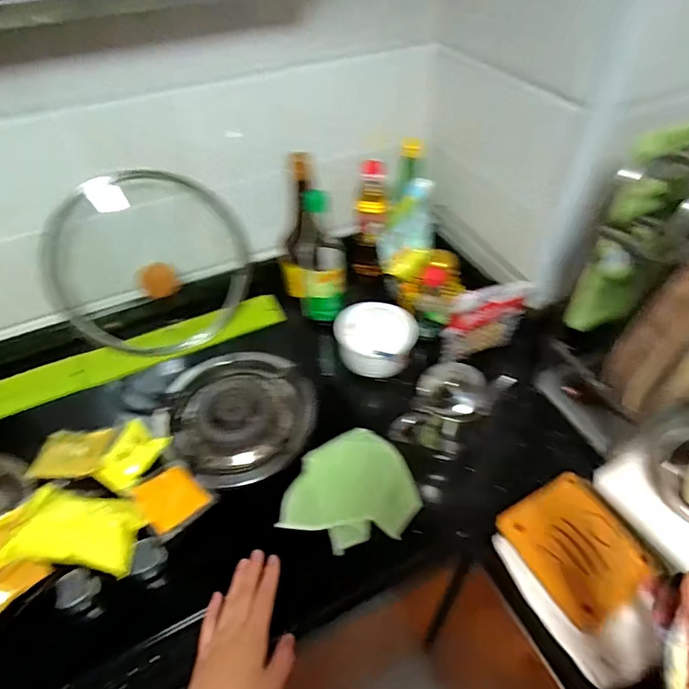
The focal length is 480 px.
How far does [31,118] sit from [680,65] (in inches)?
46.76

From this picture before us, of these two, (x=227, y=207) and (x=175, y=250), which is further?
(x=175, y=250)

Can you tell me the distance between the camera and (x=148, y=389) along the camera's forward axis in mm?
1002

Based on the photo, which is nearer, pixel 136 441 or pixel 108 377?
pixel 136 441

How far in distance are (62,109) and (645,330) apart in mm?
1172

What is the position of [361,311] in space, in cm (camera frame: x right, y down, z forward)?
(2.7, -5.1, 75.5)

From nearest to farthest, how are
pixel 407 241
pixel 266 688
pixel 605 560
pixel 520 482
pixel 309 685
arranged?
1. pixel 266 688
2. pixel 605 560
3. pixel 520 482
4. pixel 407 241
5. pixel 309 685

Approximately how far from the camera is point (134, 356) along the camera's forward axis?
2.650 feet

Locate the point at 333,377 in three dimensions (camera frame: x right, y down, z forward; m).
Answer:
(-0.021, 0.062, 0.913)

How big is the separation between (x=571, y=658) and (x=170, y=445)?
1.784 feet

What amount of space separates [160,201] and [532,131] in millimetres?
614

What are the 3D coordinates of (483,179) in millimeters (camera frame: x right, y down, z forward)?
(222, -262, 768)

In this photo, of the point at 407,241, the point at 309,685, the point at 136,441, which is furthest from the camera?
the point at 309,685

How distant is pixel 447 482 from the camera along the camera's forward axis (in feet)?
2.518

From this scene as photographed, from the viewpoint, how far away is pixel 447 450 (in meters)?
0.668

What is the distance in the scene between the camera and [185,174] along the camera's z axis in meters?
0.766

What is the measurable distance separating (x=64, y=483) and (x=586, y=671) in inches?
25.48

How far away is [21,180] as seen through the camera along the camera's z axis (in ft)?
3.402

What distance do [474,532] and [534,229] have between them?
1.508 ft

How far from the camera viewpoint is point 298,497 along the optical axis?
0.614 metres

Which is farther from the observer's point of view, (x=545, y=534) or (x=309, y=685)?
(x=309, y=685)

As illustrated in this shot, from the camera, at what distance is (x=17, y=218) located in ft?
3.419

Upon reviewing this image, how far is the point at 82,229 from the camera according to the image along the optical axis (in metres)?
0.731
